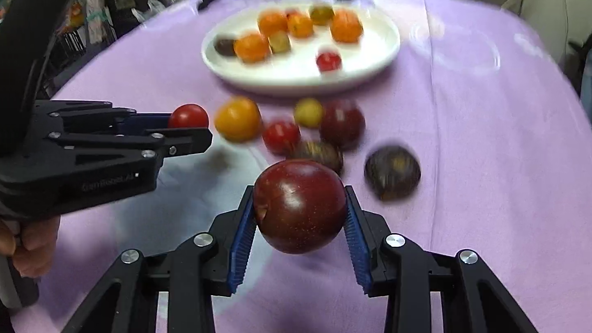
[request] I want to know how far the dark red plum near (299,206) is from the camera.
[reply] 3.6 in
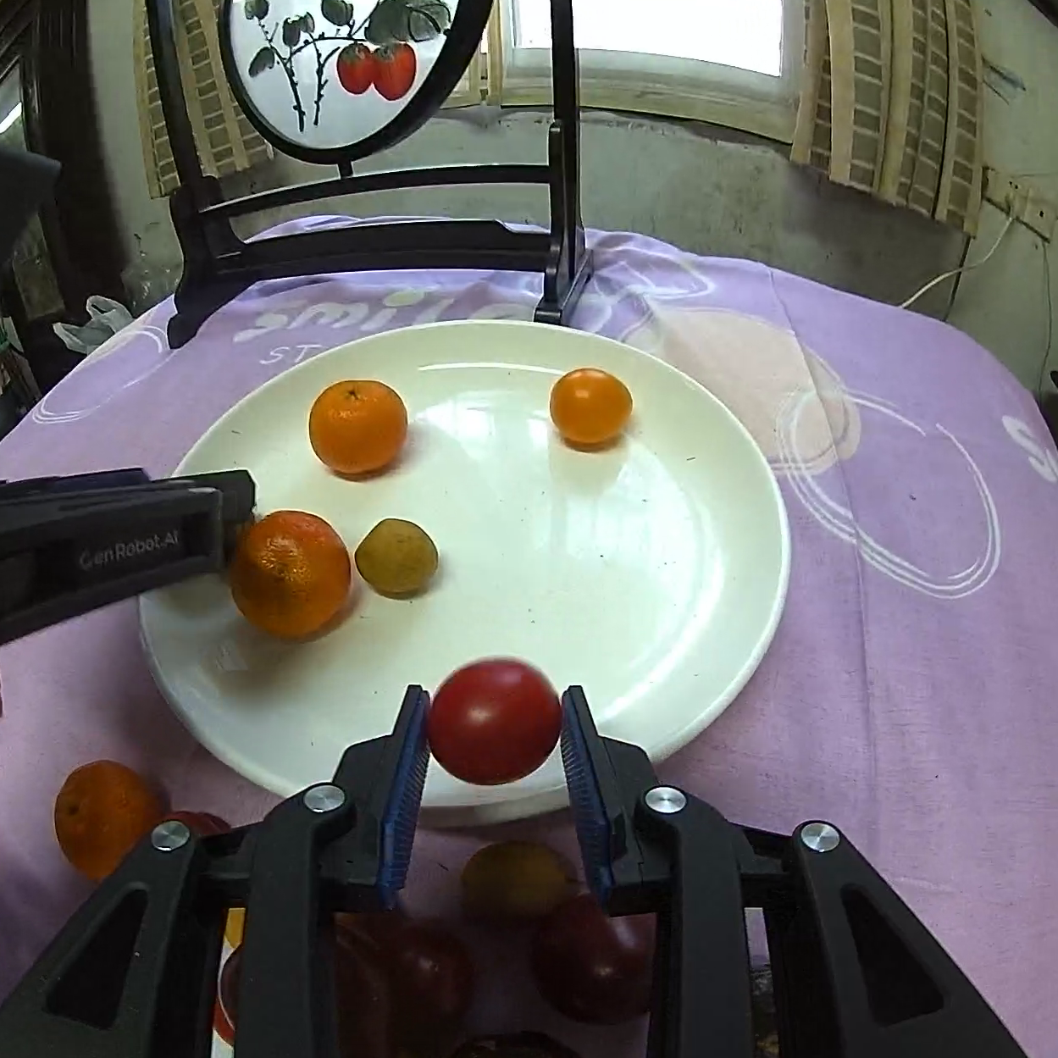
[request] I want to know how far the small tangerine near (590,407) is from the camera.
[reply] 8.7 in
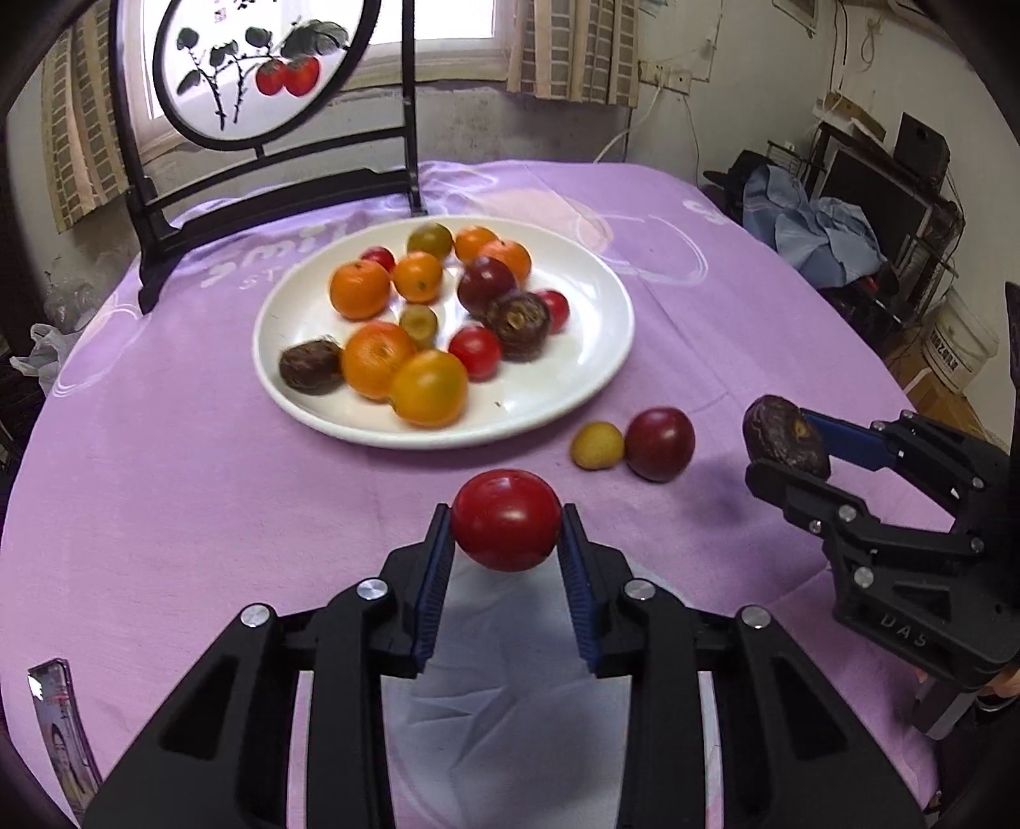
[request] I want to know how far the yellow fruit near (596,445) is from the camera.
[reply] 7.7 in
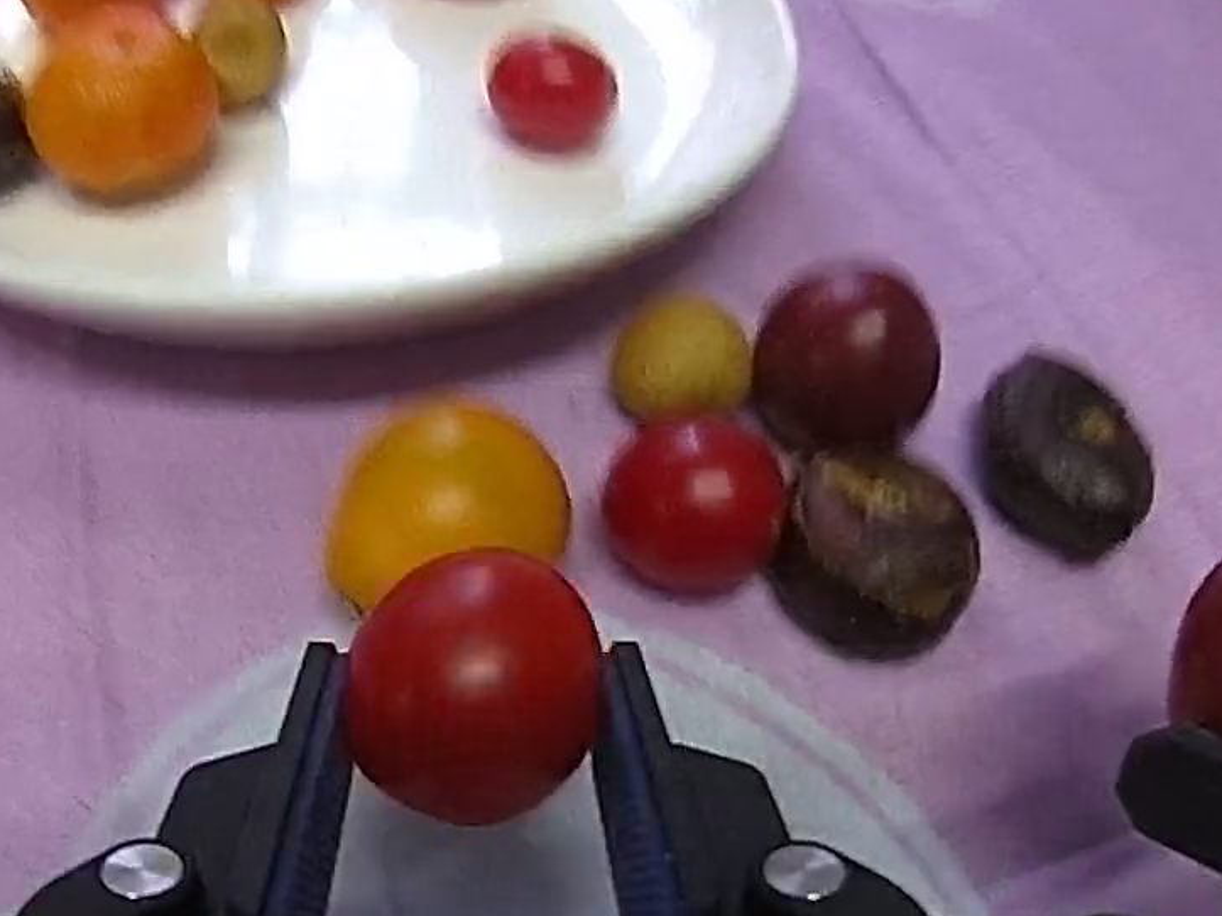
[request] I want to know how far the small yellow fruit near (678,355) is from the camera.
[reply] 7.7 in
